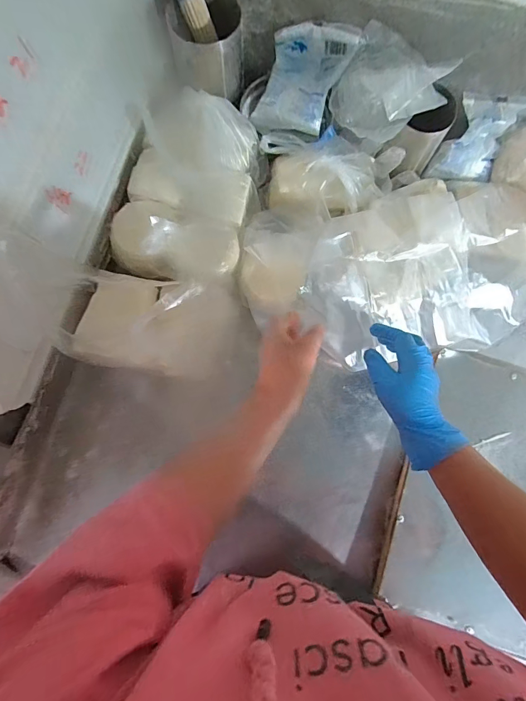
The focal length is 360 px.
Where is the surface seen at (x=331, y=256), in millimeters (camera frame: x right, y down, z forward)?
(91, -124, 477)

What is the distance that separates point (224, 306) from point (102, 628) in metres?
0.371

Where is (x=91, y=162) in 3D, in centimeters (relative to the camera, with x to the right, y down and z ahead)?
(-21.6, -23.7, 45.6)

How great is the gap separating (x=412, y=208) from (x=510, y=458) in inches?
14.82

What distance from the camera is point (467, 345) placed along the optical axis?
1.771 ft

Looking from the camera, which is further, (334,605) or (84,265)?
(84,265)

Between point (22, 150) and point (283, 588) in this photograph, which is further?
point (22, 150)

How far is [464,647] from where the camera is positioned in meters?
0.211

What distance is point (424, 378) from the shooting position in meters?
0.393

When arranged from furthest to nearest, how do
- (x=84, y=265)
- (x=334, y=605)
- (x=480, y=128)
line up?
(x=480, y=128) > (x=84, y=265) > (x=334, y=605)

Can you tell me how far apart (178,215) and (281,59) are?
30.0 cm

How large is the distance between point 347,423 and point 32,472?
43.7cm

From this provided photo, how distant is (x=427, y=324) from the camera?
519 millimetres

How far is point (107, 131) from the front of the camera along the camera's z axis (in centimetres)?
47.1

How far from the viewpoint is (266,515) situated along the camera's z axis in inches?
18.80

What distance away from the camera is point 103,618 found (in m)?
0.215

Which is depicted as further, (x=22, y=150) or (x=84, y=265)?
(x=84, y=265)

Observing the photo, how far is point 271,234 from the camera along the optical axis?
507 mm

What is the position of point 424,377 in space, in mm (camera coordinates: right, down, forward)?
(177, 30, 394)

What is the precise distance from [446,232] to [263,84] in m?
0.366

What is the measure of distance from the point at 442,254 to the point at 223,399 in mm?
366

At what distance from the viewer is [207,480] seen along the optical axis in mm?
311

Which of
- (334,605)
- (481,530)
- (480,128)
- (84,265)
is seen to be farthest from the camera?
(480,128)
